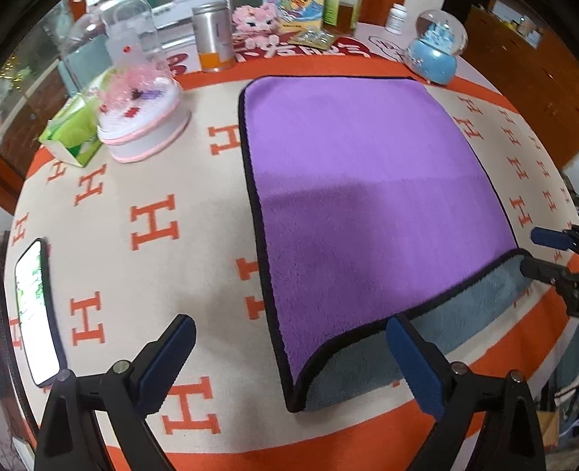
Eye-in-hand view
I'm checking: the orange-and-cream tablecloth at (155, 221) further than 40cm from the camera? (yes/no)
no

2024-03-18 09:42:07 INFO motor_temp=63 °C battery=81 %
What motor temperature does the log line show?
63 °C

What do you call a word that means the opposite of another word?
An antonym

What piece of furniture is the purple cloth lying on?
Table

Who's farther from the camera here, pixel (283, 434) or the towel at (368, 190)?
I think the towel at (368, 190).

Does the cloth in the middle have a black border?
Yes, it does.

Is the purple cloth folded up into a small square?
No, it's spread out.

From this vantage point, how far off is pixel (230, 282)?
Depth: 16.3cm.

